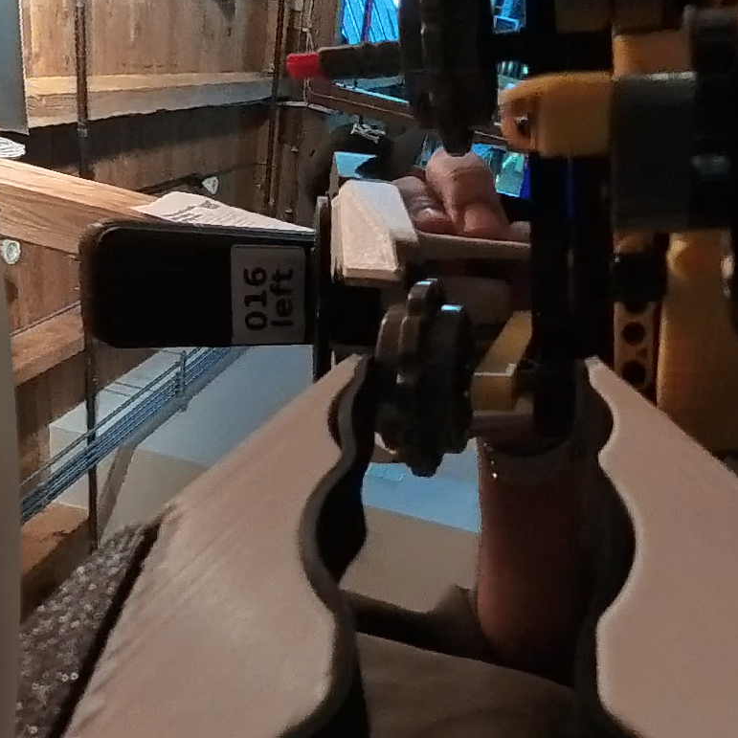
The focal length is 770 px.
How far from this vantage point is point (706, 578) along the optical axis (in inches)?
3.12

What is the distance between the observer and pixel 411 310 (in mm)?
149

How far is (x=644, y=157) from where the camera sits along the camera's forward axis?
0.082 meters

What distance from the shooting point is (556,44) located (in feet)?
0.481
